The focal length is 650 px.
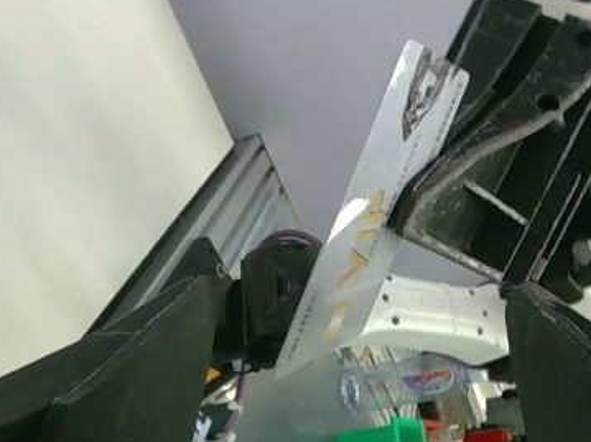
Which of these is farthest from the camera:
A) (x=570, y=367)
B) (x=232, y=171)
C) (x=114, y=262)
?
(x=232, y=171)

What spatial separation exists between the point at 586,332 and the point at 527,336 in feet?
0.078

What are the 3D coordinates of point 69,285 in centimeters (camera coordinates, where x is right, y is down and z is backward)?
(-15.1, 4.3, -44.7)

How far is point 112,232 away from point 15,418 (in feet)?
1.448

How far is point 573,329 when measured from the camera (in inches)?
4.22

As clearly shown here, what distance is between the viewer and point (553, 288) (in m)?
0.352

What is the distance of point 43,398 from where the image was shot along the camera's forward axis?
0.268 feet

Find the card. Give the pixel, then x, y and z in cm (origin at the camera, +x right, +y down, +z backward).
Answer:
(387,206), at (2.4, -0.4, -16.6)

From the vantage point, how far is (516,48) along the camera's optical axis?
0.745 ft

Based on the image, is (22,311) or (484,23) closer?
(484,23)

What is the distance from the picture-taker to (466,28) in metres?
0.243

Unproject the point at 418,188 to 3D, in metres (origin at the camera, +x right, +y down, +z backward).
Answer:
(0.034, -0.009, -0.172)

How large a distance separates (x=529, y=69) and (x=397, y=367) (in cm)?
63.7

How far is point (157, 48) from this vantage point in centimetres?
62.0

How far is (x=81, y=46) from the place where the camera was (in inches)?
20.22

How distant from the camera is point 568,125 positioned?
0.744 feet

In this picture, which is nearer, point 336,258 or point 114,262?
point 336,258

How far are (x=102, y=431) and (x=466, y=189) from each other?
0.142 m
